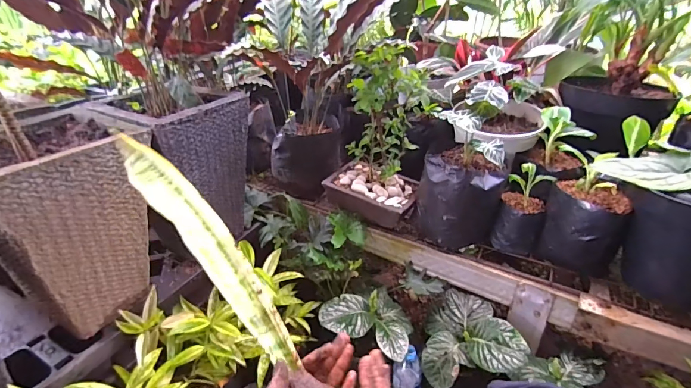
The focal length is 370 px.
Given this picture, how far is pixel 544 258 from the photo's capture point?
2.691ft

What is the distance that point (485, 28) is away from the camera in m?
1.773

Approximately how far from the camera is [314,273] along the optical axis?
1054 millimetres

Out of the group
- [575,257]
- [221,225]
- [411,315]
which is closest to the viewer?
[221,225]

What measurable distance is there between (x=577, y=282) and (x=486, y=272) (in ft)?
0.605

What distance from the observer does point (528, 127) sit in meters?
1.060

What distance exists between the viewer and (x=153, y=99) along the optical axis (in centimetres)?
72.1

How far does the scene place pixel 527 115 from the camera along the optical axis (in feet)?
3.511

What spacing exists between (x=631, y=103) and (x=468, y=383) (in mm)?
848

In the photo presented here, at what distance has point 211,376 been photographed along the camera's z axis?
2.627ft

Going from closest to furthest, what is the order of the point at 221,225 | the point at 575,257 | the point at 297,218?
1. the point at 221,225
2. the point at 575,257
3. the point at 297,218

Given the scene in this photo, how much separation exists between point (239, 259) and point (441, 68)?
41.77 inches

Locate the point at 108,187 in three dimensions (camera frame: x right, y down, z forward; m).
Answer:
(-0.383, -0.010, 0.591)

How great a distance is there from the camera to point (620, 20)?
986 millimetres

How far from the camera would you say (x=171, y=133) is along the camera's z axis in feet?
2.144

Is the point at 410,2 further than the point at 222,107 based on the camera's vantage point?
Yes

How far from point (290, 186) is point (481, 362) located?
0.646 meters

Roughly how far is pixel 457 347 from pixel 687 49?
1.375 metres

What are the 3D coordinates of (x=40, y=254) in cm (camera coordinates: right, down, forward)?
(-45.0, 9.0, 53.9)

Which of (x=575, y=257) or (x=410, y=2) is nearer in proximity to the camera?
(x=575, y=257)

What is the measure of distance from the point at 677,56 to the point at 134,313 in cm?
188.8

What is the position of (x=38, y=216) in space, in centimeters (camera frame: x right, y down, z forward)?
(-43.3, 3.2, 51.6)

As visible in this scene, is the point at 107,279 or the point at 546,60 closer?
the point at 107,279
